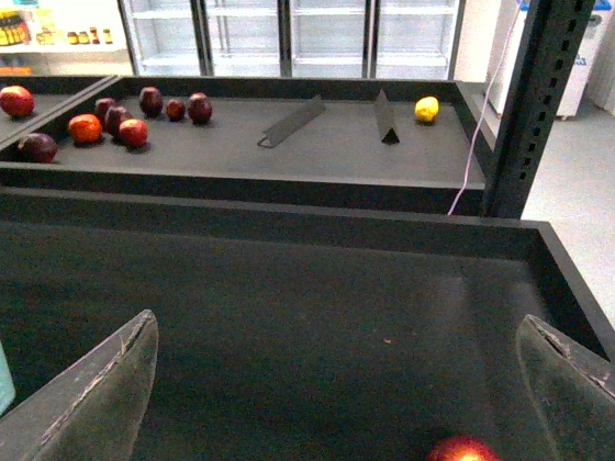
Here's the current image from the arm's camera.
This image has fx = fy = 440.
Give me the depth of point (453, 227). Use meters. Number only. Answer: 0.759
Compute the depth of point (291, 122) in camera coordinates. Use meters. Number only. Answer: 1.295
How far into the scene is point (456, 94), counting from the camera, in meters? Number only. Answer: 1.403
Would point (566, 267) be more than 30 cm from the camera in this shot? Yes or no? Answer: Yes
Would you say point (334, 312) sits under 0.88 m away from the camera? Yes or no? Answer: Yes
